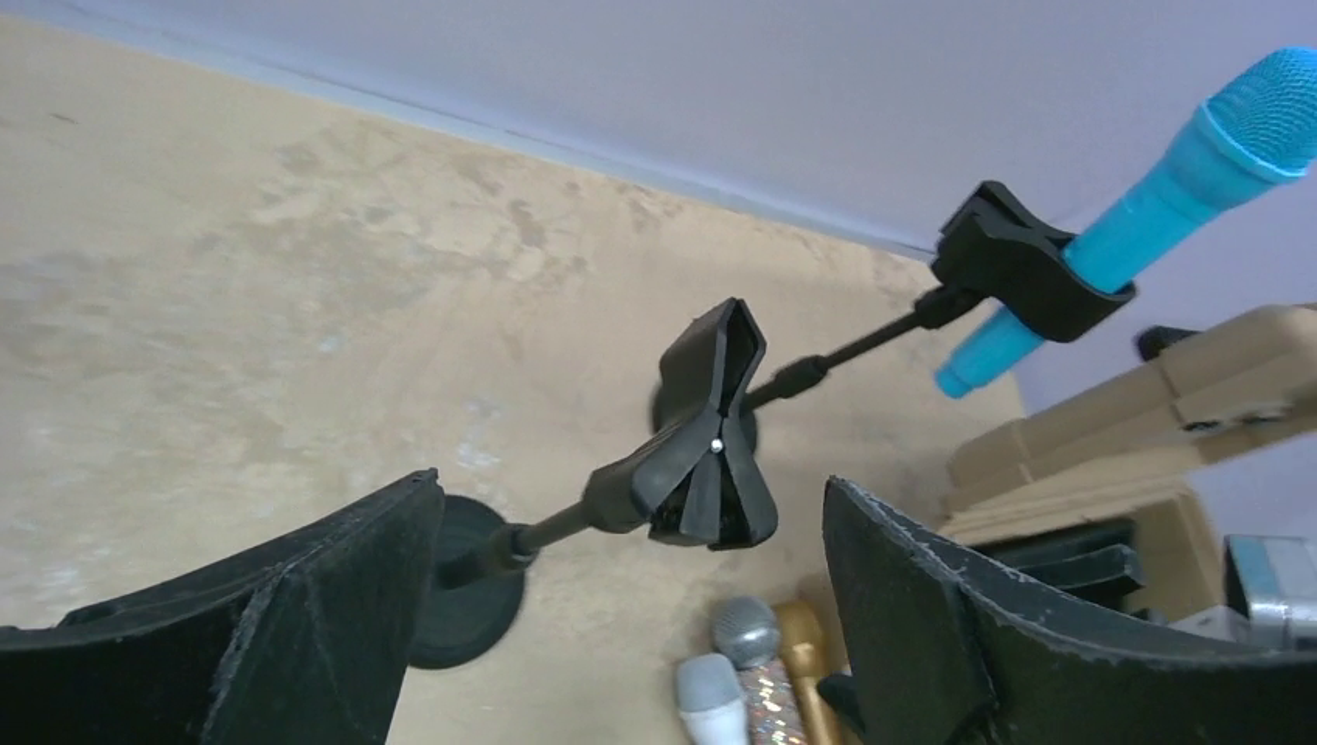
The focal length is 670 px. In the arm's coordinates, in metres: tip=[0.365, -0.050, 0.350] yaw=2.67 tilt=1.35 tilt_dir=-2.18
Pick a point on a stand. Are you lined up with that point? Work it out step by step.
Stand: pixel (688, 488)
Spot straight below the gripper: (362, 632)
Offset right in the picture ≈ 0.033 m
Offset up in the picture ≈ 0.012 m
Picture right, in the arm's axes = (cos(yaw), sin(yaw)) = (cos(2.67), sin(2.67)) = (-0.891, 0.454)
Picture up, in the arm's axes = (-sin(yaw), cos(yaw)) = (-0.454, -0.891)
Move = offset right × picture right + offset up × picture up = 0.033 × (-0.891, 0.454) + 0.012 × (-0.454, -0.891) = (-0.035, 0.004) m
Target = tip + move = (0.365, -0.050) + (-0.035, 0.004) = (0.330, -0.046) m
Distance to move = √((-0.035)² + 0.004²) = 0.035 m
Lined up (within 0.02 m)? 0.035 ≥ 0.02, so no
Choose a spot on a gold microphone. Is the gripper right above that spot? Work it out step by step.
Gold microphone: pixel (802, 651)
Spot straight below the gripper: (362, 632)
Offset right in the picture ≈ 0.315 m
Offset up in the picture ≈ -0.001 m
Picture right, in the arm's axes = (cos(yaw), sin(yaw)) = (cos(2.67), sin(2.67)) = (-0.891, 0.454)
Picture up, in the arm's axes = (-sin(yaw), cos(yaw)) = (-0.454, -0.891)
Move = offset right × picture right + offset up × picture up = 0.315 × (-0.891, 0.454) + (-0.001) × (-0.454, -0.891) = (-0.280, 0.144) m
Target = tip + move = (0.365, -0.050) + (-0.280, 0.144) = (0.085, 0.094) m
Distance to move = √((-0.280)² + 0.144²) = 0.315 m
Lined up (within 0.02 m)? 0.315 ≥ 0.02, so no
